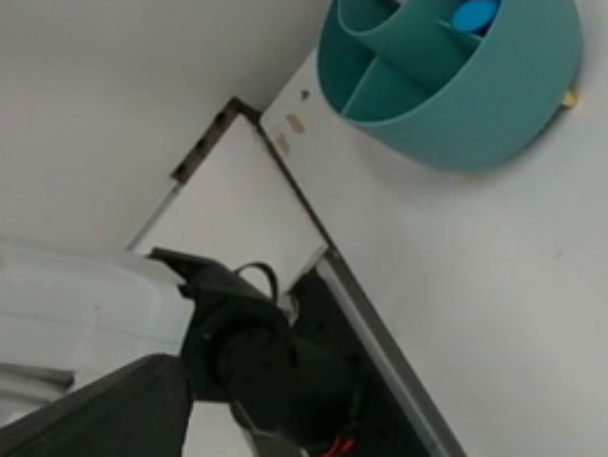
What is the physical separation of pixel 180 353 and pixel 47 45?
1.118ft

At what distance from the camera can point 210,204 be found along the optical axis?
78.8 cm

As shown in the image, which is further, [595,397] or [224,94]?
[224,94]

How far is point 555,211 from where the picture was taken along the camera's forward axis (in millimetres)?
518

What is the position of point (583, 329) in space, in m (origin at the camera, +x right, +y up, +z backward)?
(0.149, -0.054, -0.476)

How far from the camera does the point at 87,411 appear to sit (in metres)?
0.121

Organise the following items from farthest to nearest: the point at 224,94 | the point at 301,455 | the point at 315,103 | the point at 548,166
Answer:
the point at 224,94 > the point at 315,103 > the point at 301,455 > the point at 548,166

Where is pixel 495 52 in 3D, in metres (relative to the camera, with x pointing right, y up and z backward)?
(0.100, 0.092, -0.475)

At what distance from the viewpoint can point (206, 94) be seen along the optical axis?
0.802m

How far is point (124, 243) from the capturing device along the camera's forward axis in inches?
34.27

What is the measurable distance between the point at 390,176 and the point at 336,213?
0.052 metres

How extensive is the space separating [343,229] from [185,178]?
0.224 meters

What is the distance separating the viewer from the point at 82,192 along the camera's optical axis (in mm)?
824

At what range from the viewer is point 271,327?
51.3 centimetres

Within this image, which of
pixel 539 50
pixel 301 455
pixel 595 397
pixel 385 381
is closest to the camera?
pixel 595 397

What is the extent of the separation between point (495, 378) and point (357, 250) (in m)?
0.160

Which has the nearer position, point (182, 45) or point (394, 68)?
point (394, 68)

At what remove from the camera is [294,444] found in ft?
2.037

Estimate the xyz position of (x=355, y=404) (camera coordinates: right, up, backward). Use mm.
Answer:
(32, -109, -573)

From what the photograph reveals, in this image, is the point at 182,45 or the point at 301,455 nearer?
the point at 301,455

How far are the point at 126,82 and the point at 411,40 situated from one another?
0.330 m

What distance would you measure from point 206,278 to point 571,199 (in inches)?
8.18

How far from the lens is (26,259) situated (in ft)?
1.455
